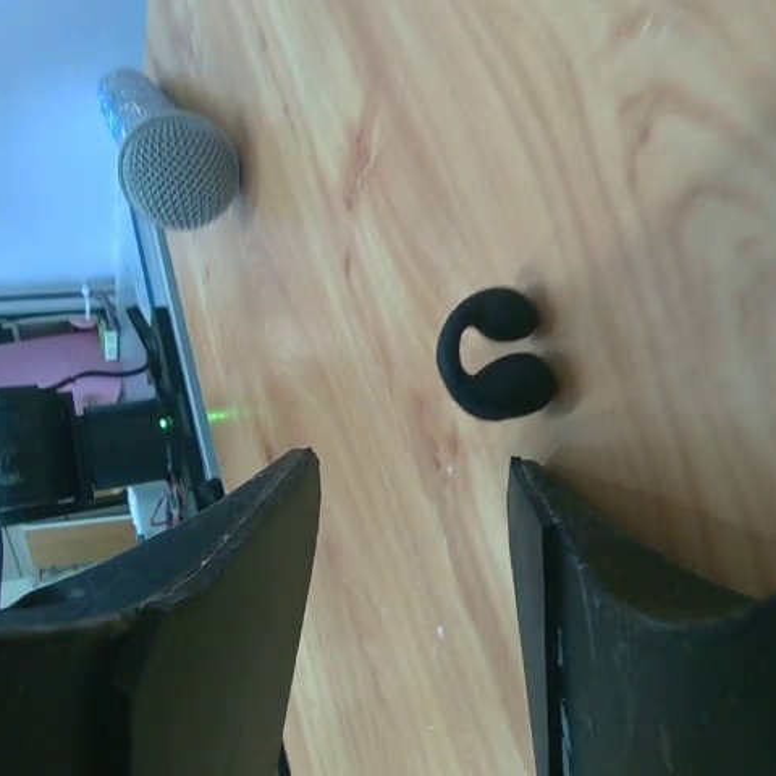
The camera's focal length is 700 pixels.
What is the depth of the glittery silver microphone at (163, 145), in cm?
30.0
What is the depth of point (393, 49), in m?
0.182
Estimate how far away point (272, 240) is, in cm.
29.0
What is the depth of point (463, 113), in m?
0.158
